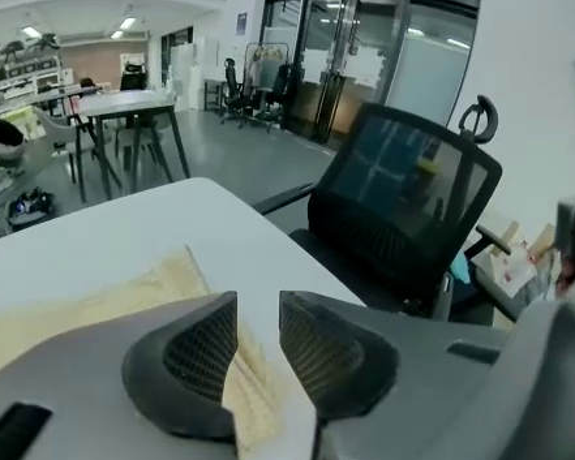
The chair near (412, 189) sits 22.8in from the camera.
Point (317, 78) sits 107.9in from the camera.
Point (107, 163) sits 43.4in from the camera.
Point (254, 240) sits 13.1in from the camera.
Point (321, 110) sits 118.1in from the camera.
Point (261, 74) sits 116.8in from the camera.
